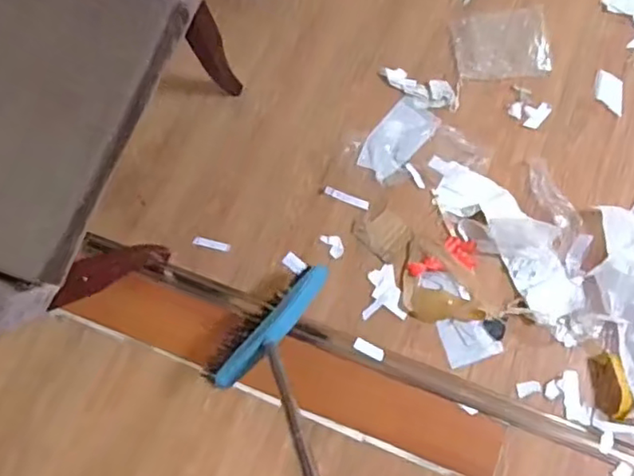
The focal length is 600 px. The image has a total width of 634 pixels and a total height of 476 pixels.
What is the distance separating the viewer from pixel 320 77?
1.311 meters

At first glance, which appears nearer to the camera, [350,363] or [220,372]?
[220,372]

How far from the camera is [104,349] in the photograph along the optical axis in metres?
1.220

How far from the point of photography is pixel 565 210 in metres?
1.149

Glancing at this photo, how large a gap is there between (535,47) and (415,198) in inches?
17.29

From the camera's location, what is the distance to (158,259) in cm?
120.2

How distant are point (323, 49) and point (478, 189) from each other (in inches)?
18.61

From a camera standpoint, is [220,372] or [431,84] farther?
[431,84]

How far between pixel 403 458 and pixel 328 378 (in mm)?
191

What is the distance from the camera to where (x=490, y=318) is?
1129 millimetres

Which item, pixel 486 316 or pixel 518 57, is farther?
pixel 518 57

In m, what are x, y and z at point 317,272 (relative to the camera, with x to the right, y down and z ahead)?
(0.006, 0.057, 1.051)

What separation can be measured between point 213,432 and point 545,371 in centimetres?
62.5

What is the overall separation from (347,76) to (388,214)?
0.335 meters

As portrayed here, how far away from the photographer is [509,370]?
3.666 ft

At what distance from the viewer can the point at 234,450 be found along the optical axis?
3.815ft

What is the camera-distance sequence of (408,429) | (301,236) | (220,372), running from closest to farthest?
(220,372) < (408,429) < (301,236)

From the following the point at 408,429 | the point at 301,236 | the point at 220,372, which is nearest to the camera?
the point at 220,372

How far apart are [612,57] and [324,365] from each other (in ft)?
2.924

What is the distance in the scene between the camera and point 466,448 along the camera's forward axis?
3.564 ft

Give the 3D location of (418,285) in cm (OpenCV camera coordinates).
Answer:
(19.8, 9.0, 115.8)

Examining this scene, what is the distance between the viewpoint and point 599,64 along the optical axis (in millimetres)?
1221

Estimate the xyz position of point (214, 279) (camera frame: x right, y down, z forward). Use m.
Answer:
(-0.190, 0.077, 1.211)
